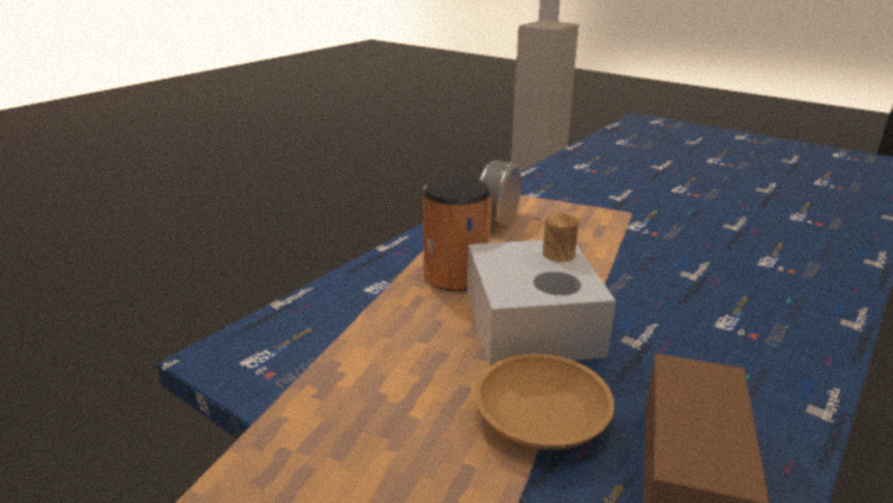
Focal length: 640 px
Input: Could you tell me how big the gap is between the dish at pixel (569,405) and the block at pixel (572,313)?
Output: 0.012 m
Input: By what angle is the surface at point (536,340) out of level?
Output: 90°
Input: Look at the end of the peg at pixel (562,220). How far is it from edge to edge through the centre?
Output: 0.033 m
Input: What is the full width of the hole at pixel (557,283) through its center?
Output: 0.045 m
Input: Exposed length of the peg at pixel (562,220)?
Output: 0.038 m
